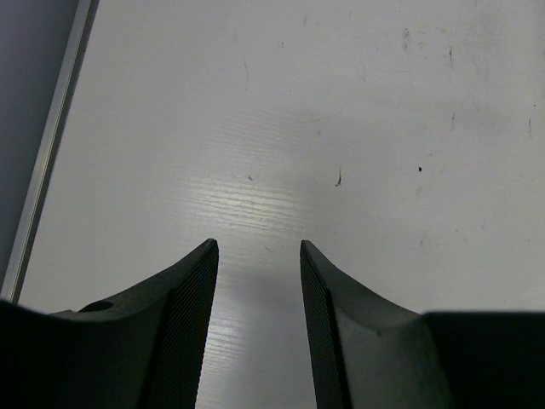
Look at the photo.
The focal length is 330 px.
1. camera to the spot at pixel 256,274 distance pls
The camera is separated from the spot at pixel 256,274 by 249 mm.
2. How much distance lies between the spot at pixel 218,328 and the spot at pixel 152,285, point to point?
A straight line from the spot at pixel 218,328 to the spot at pixel 152,285 would be 167 mm long.
3. Depth reading at the spot at pixel 364,178?
The spot at pixel 364,178 has a depth from the camera of 261 mm.
4. What is the distance between the camera and the spot at pixel 334,71?
The distance from the camera to the spot at pixel 334,71 is 272 mm.
